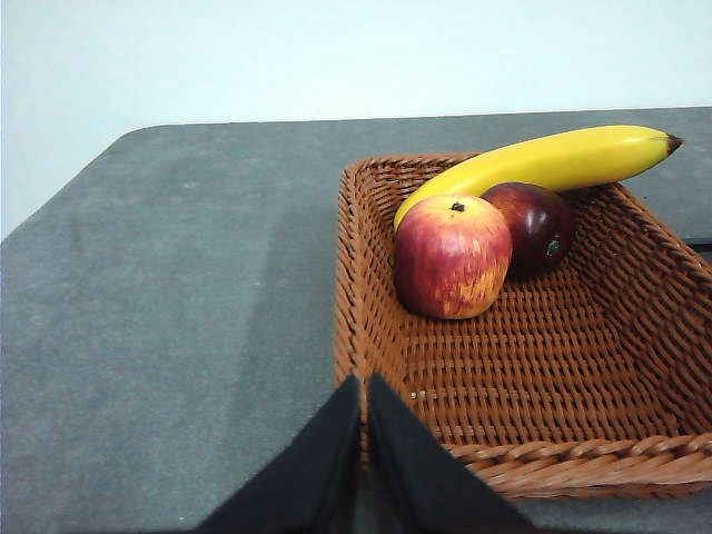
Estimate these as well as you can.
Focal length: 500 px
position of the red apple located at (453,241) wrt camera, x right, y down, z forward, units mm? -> (49, -14, 277)
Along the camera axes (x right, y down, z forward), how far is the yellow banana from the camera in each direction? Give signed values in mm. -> (154, -74, 334)
